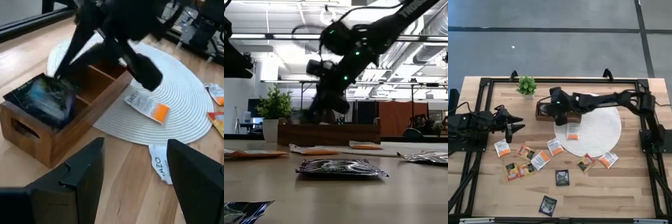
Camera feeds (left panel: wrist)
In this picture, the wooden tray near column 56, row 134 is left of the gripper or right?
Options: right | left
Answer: left
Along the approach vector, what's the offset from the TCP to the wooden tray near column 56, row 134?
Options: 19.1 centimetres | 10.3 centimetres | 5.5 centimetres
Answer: 10.3 centimetres
